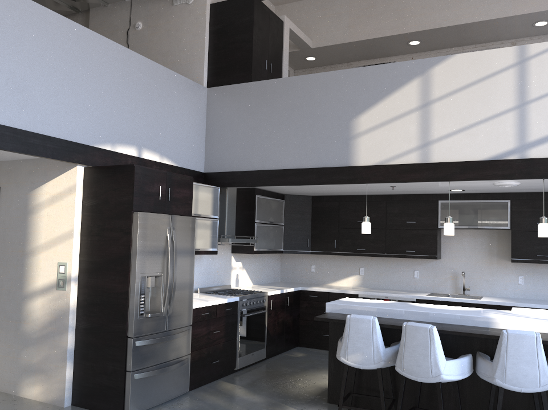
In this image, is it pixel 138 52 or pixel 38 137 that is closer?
pixel 38 137

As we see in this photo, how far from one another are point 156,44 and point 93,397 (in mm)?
4635

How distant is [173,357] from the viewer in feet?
15.7

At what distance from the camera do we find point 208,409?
15.0ft

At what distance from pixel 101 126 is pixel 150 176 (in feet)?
2.61

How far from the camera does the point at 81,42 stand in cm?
470

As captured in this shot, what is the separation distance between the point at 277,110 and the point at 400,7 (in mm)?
2854

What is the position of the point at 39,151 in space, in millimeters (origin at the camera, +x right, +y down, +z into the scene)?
(-1976, -454, 4252)

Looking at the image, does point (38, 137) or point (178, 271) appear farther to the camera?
point (178, 271)

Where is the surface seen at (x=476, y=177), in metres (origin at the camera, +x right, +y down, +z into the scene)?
(1.97, -0.27, 4.94)

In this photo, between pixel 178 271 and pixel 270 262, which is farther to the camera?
pixel 270 262

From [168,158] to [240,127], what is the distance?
1.00m

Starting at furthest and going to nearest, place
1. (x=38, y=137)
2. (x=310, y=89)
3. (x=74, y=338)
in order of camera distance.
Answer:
1. (x=310, y=89)
2. (x=74, y=338)
3. (x=38, y=137)

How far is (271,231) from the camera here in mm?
7361

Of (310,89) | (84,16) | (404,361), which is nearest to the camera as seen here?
(404,361)

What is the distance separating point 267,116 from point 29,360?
3.64m

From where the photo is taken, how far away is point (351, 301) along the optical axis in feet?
16.9

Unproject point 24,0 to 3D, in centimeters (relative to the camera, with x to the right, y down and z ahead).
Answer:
(-206, -169, 416)

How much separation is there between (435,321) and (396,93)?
2.41 metres

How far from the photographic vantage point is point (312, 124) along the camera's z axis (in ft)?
19.1

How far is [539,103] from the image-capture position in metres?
4.78

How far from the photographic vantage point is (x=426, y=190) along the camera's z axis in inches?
264

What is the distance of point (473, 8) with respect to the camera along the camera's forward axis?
6941mm
